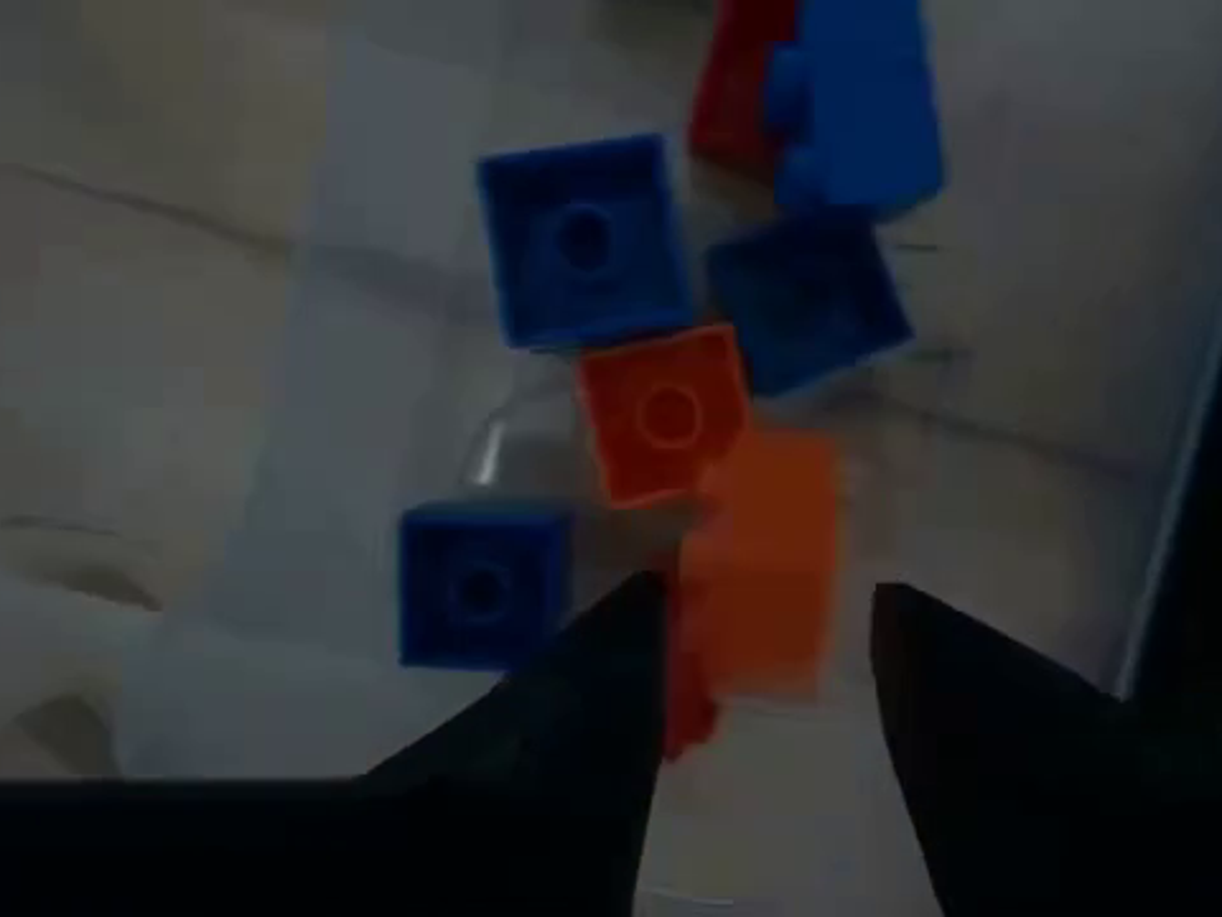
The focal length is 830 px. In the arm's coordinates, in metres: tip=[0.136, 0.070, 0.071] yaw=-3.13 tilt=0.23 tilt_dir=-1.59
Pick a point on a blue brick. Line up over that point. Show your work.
Blue brick: pixel (576, 199)
Where the gripper would land: (753, 531)
Gap right in the picture ≈ -0.031 m
Gap up in the picture ≈ 0.058 m
Picture right, in the arm's axes = (cos(yaw), sin(yaw)) = (cos(-3.13), sin(-3.13)) = (-1.000, -0.012)
Picture up, in the arm's axes = (-sin(yaw), cos(yaw)) = (0.012, -1.000)
Move = gap right × picture right + gap up × picture up = -0.031 × (-1.000, -0.012) + 0.058 × (0.012, -1.000) = (0.032, -0.058) m
New position = tip + move = (0.136, 0.070) + (0.032, -0.058) = (0.168, 0.012) m
Length of the move = √(0.032² + (-0.058)²) = 0.066 m
Lined up already (within 0.02 m)? 0.066 ≥ 0.02, so no
